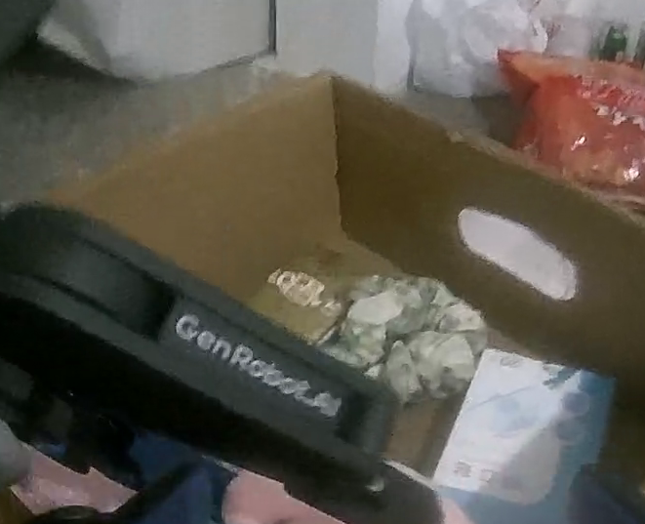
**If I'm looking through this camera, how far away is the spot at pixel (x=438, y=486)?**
Around 0.330 m

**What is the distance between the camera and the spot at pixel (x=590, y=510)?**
Around 0.110 m

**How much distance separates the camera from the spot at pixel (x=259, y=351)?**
Around 0.135 m

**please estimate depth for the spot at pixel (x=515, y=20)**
Around 1.365 m

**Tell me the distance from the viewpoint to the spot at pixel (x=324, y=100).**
Around 0.434 m

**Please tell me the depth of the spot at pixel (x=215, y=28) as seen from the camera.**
Around 1.436 m

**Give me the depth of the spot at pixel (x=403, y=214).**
Around 0.431 m

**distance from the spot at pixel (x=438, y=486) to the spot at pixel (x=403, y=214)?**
Around 0.168 m

